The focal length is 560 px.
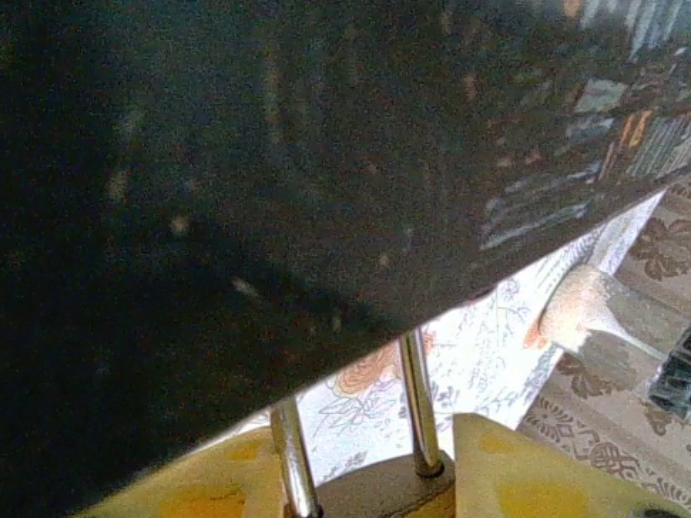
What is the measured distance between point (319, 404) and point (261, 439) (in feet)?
0.474

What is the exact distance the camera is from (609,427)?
53.7 centimetres

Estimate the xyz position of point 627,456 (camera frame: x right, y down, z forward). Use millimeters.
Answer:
(270, 189, 524)

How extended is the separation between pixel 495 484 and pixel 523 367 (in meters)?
0.390

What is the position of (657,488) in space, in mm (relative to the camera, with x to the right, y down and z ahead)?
(288, 212, 506)

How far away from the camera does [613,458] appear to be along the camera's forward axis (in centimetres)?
52.9

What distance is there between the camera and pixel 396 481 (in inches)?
3.48

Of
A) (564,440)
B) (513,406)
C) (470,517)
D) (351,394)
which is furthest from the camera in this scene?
(564,440)

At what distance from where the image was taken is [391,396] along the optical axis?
0.895 ft

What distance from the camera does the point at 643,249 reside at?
56.2 cm

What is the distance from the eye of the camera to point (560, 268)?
1.247 ft

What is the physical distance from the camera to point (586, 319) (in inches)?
15.01

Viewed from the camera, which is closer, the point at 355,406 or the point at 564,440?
the point at 355,406

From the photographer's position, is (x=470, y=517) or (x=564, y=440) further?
(x=564, y=440)

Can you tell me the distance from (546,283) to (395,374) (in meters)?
0.160

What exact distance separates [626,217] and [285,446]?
17.49 inches

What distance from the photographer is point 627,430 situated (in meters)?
0.529
